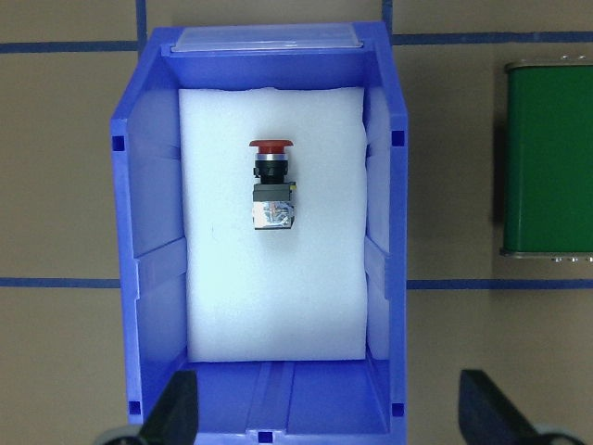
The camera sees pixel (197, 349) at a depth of forty-two centimetres.
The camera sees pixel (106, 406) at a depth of forty-six centimetres.
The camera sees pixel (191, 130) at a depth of forty centimetres.
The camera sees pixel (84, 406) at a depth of forty-six centimetres.
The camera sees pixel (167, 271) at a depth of thirty-six centimetres.
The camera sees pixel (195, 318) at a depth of forty-one centimetres.
